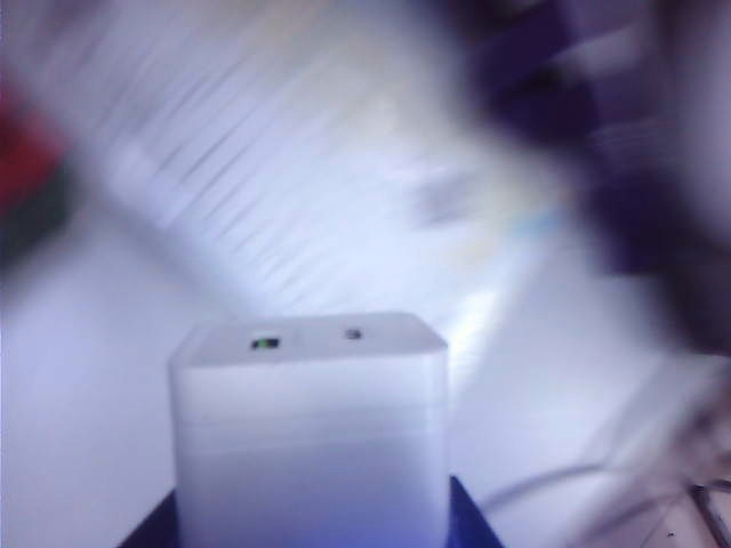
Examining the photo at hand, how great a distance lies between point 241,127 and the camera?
26.2cm

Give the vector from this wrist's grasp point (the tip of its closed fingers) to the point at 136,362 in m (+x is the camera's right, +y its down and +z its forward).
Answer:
(-0.101, 0.002, 0.145)

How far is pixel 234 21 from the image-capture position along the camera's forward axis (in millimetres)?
266

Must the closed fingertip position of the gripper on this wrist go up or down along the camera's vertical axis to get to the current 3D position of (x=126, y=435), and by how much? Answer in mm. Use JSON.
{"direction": "down", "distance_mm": 34}

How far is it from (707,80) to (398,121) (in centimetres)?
18.7

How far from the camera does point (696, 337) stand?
39.0cm

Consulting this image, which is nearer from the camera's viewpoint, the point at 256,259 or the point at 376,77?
the point at 256,259

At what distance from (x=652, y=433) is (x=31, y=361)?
38.5 centimetres

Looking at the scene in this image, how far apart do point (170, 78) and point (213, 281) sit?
3.91 inches

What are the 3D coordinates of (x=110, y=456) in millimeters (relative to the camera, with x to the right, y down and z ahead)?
(-117, 80, 230)

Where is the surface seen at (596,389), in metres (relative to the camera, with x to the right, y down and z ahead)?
(0.152, 0.079, 0.358)

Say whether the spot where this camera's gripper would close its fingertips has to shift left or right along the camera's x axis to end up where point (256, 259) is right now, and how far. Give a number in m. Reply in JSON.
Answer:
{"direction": "left", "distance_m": 0.050}

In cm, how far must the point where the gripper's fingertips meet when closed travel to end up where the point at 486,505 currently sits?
24.3

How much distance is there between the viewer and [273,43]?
0.274 meters

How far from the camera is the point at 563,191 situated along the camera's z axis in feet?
1.207

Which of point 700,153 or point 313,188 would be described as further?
point 700,153

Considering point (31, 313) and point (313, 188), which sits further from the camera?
point (313, 188)

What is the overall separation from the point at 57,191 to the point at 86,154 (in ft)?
0.068

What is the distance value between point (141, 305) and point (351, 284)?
0.338ft

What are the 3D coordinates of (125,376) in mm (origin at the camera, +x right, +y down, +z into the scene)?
(-114, 46, 237)

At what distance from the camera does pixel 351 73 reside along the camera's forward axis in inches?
11.49

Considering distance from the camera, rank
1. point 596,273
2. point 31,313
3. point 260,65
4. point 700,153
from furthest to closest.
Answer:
point 596,273 → point 700,153 → point 260,65 → point 31,313

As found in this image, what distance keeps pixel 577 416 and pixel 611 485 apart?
53 mm

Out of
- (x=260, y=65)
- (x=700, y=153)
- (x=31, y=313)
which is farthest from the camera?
(x=700, y=153)

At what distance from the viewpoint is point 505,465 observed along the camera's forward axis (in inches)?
12.50

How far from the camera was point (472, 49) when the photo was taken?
0.331 metres

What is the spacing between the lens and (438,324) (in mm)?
300
